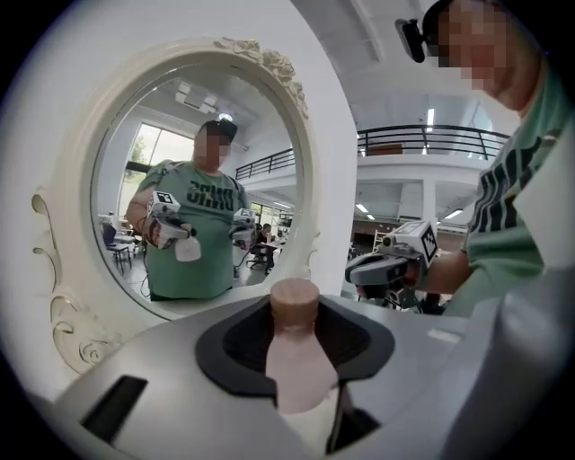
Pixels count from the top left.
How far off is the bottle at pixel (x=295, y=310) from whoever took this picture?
0.087 meters
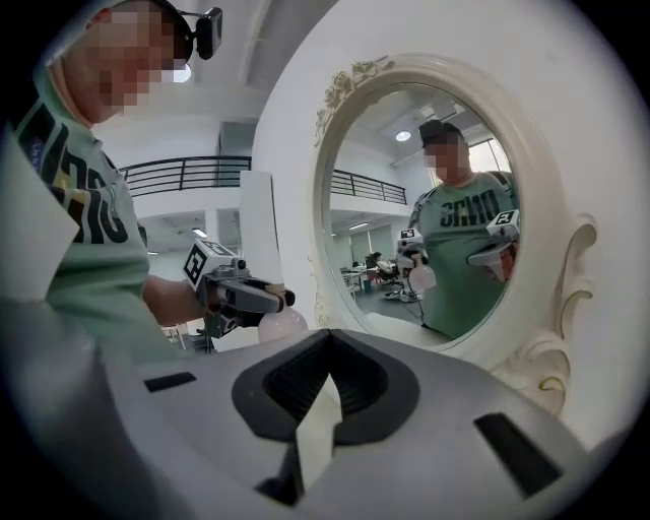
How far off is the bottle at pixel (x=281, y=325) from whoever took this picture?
0.203 meters
